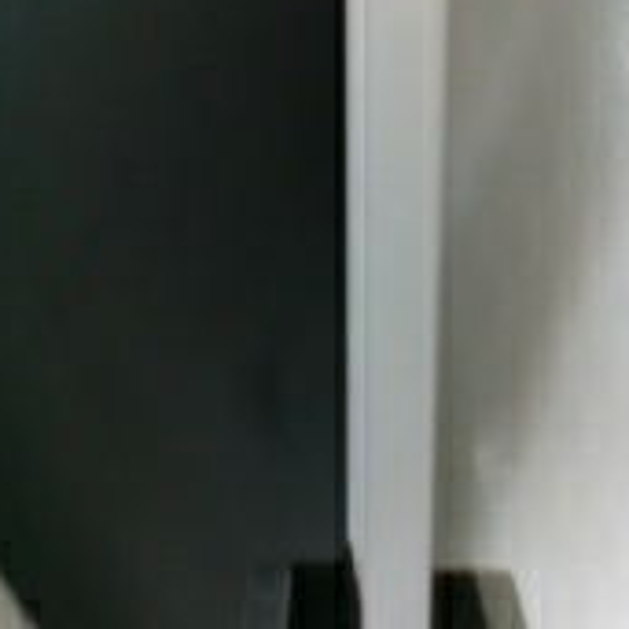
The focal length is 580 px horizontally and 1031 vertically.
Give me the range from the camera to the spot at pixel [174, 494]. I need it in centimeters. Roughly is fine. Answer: 12 cm.
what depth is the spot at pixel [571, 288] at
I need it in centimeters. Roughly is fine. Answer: 10 cm.
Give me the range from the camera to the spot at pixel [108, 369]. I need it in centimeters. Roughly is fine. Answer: 12 cm.
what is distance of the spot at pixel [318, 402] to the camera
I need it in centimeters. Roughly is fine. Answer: 11 cm.
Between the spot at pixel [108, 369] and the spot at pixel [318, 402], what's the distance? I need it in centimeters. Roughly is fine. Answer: 4 cm.
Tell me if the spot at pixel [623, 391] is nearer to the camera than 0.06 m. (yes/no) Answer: No.
